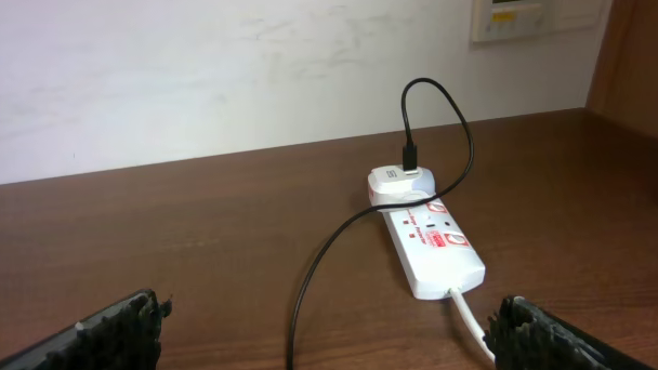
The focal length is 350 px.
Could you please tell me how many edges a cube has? 12 edges
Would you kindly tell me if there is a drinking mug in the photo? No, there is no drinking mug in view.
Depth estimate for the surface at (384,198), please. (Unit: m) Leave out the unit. 0.374
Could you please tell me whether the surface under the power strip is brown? Yes, the surface is brown.
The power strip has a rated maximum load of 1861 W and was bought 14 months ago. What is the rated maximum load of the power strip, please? 1861 W
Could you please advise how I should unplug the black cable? Grip its connector, not the cord
